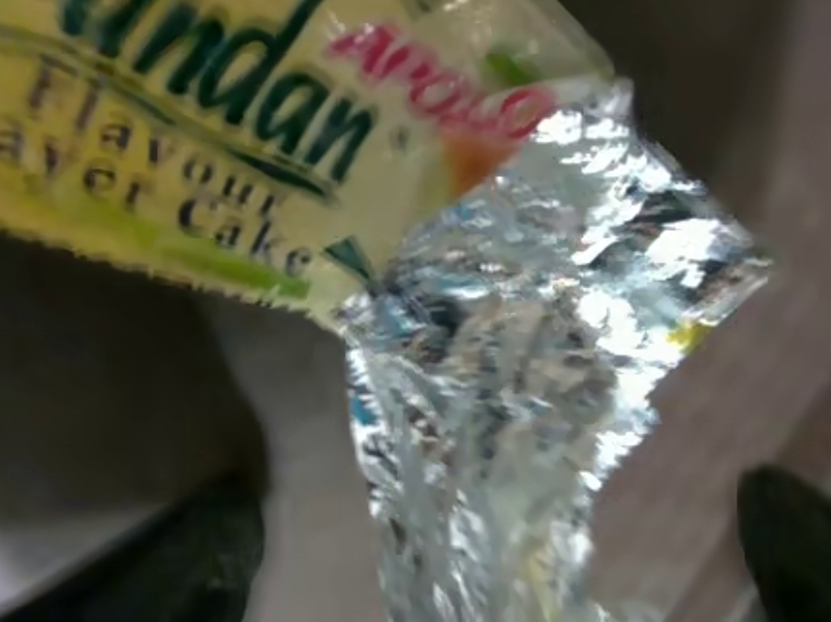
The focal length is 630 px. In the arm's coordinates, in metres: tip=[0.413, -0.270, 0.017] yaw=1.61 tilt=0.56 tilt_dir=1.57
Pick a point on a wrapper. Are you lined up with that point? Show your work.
Wrapper: pixel (198, 102)
Where the gripper would land: (423, 413)
Offset right in the image ≈ -0.028 m
Offset up in the image ≈ 0.059 m
Image right, in the arm's axes = (cos(yaw), sin(yaw)) = (cos(1.61), sin(1.61)) = (-0.039, 0.999)
Image up, in the arm's axes = (-sin(yaw), cos(yaw)) = (-0.999, -0.039)
Move = offset right × image right + offset up × image up = -0.028 × (-0.039, 0.999) + 0.059 × (-0.999, -0.039) = (-0.058, -0.030) m
New position = tip + move = (0.413, -0.270) + (-0.058, -0.030) = (0.355, -0.300) m
Length of the move = √((-0.058)² + (-0.030)²) = 0.065 m
Lined up (within 0.02 m)? 0.065 ≥ 0.02, so no
